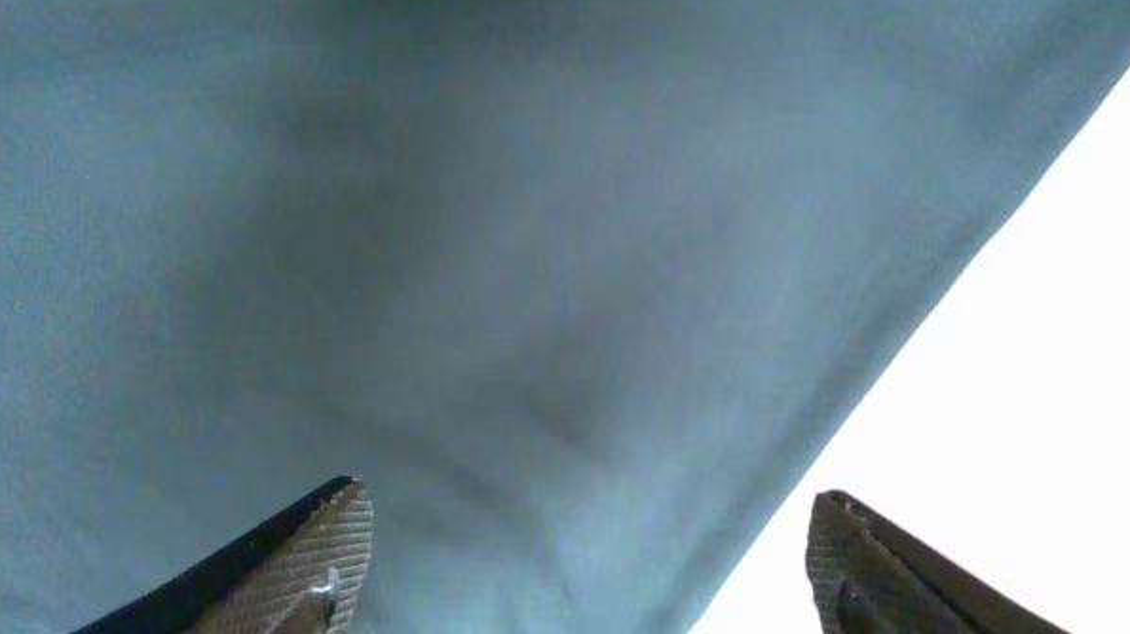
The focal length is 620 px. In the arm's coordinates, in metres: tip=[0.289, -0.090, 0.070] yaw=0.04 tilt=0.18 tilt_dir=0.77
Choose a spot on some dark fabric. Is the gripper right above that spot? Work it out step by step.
Dark fabric: pixel (490, 228)
Spot straight below the gripper: (551, 317)
Gap right in the picture ≈ -0.015 m
Gap up in the picture ≈ 0.026 m
Picture right, in the arm's axes = (cos(yaw), sin(yaw)) = (cos(0.04), sin(0.04)) = (0.999, 0.040)
Picture up, in the arm's axes = (-sin(yaw), cos(yaw)) = (-0.040, 0.999)
Move = gap right × picture right + gap up × picture up = -0.015 × (0.999, 0.040) + 0.026 × (-0.040, 0.999) = (-0.016, 0.025) m
Goal = tip + move = (0.289, -0.090) + (-0.016, 0.025) = (0.273, -0.065) m
Length of the move = √((-0.016)² + 0.025²) = 0.030 m
Lined up (within 0.02 m)? 0.030 ≥ 0.02, so no
